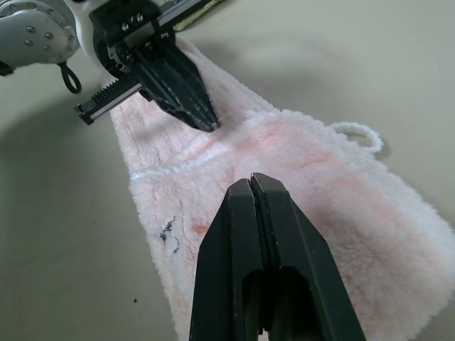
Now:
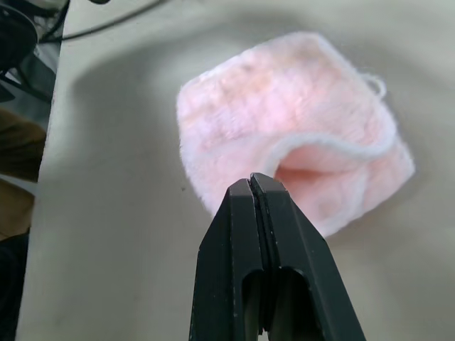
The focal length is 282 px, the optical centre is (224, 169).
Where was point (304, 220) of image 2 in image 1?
on the gripper
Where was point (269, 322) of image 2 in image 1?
on the gripper
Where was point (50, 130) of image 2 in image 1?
out of view
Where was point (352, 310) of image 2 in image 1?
on the gripper
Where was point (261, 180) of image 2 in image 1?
on the gripper
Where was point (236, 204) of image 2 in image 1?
on the gripper
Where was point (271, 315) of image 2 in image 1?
on the gripper
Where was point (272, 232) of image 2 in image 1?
on the gripper
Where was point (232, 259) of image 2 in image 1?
on the gripper
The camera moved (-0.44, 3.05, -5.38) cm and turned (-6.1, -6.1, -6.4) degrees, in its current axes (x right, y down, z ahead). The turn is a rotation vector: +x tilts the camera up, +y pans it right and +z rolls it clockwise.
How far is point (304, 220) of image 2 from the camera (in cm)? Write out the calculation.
Match in image 1: it moves with the camera, so can't triangulate
Depth ~ 7.0 cm
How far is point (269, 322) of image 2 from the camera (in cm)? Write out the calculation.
Match in image 1: it moves with the camera, so can't triangulate
Depth ~ 6.4 cm
